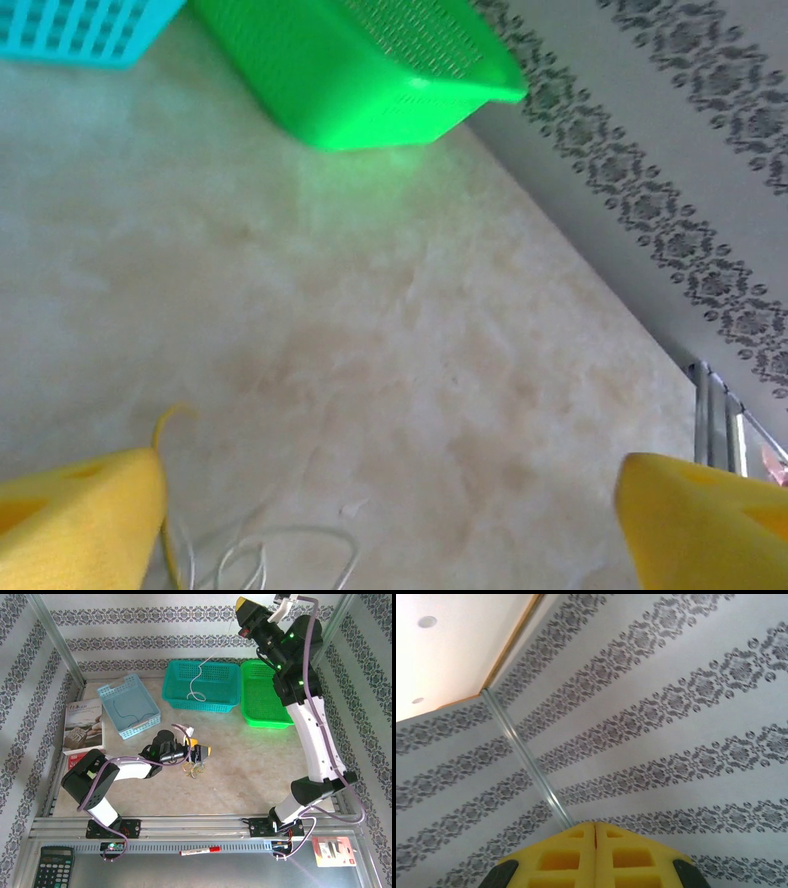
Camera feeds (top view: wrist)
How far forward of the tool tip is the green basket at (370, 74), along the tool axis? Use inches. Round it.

About 9 in along the axis.

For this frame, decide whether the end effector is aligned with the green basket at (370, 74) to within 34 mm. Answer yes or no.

no

